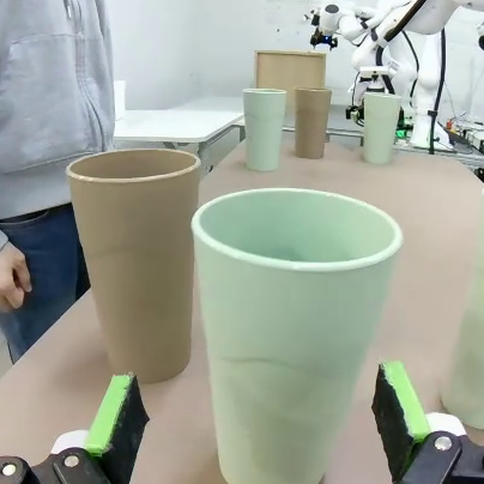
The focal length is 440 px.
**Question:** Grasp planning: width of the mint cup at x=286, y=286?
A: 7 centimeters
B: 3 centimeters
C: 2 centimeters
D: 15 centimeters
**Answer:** A

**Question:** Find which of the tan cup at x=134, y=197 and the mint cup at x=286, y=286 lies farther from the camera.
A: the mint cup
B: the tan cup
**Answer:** B

